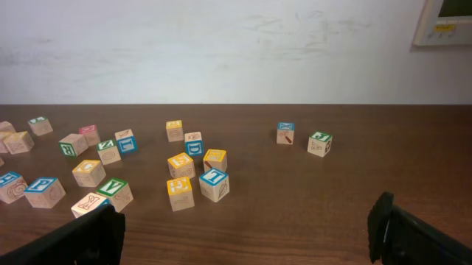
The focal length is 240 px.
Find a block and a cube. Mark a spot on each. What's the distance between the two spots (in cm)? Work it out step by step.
Block: at (214, 179), depth ≈ 32.5 cm
Cube: at (45, 191), depth ≈ 32.3 cm
Offset in the image plane ≈ 23.1 cm
Depth offset = 32.5 − 32.3 = 0.2 cm
Straight-line distance = √(offset in the image plane² + depth offset²) = √(23.1² + 0.2²) = 23.1 cm
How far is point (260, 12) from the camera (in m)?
0.520
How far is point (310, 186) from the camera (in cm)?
35.1
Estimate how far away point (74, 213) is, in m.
0.290
